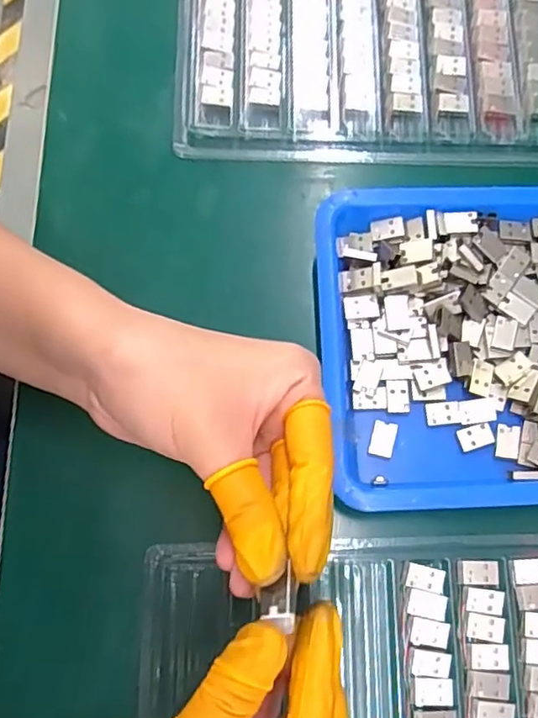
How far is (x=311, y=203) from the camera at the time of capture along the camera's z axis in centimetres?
36.2

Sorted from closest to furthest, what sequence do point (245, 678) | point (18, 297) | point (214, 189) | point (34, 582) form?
point (245, 678) < point (18, 297) < point (34, 582) < point (214, 189)

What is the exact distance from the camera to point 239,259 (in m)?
0.357

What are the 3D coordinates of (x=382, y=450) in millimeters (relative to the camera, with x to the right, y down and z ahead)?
(58, 47, 298)

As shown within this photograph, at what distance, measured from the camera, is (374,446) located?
0.298 meters

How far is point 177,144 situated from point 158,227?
0.051 m

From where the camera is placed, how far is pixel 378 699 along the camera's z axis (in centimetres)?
25.9

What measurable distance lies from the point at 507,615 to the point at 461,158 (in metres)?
0.261

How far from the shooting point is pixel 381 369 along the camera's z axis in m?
0.311

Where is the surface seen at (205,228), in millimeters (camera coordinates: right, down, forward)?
(-35, -73, 363)

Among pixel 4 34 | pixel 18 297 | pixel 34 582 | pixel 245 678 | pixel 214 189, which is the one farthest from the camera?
pixel 4 34

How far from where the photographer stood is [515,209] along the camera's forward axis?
32.8 cm

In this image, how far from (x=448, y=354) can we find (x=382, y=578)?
0.121m

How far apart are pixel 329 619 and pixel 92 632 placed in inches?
6.43

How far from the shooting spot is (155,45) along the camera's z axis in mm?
410

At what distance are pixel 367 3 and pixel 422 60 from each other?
0.054 m

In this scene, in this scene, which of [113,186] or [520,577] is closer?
[520,577]

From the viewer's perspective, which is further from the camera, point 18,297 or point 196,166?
point 196,166

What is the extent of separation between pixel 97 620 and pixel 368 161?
0.298 meters

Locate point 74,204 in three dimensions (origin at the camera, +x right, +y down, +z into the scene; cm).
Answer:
(-10.8, -8.4, 36.7)

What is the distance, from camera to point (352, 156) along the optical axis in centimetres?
36.8

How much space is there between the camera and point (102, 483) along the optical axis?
1.047 ft
